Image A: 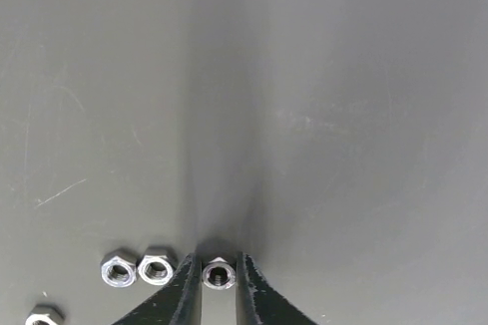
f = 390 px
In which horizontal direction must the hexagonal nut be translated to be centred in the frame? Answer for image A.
right
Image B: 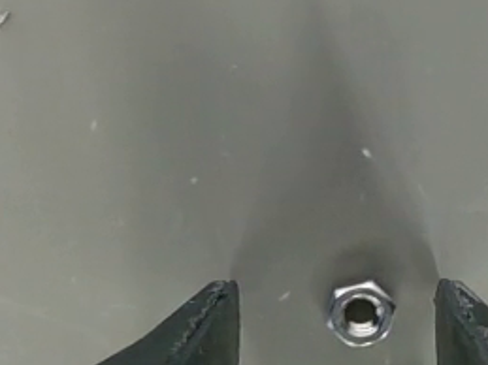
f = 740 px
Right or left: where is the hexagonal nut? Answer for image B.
right
